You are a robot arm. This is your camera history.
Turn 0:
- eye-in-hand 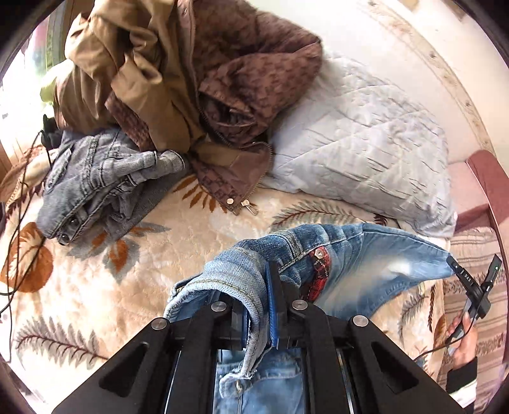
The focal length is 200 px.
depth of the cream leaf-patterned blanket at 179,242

approx. 0.269 meters

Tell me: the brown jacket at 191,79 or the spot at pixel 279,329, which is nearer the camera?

the spot at pixel 279,329

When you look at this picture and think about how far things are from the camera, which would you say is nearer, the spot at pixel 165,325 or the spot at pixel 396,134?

the spot at pixel 165,325

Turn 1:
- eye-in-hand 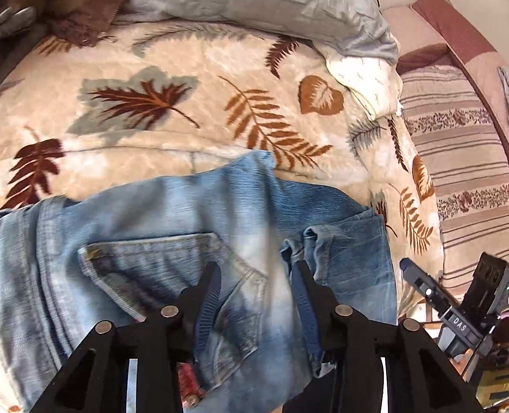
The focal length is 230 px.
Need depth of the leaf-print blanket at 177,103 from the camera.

approx. 0.249 meters

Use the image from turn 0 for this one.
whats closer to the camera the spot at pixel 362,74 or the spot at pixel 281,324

the spot at pixel 281,324

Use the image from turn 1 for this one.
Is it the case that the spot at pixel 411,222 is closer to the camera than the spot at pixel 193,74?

no

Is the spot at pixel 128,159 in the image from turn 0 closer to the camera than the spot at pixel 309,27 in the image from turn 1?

yes

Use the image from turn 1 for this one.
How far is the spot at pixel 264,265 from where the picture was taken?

approx. 0.203 meters

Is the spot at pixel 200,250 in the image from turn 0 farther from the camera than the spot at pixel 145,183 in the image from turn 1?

yes

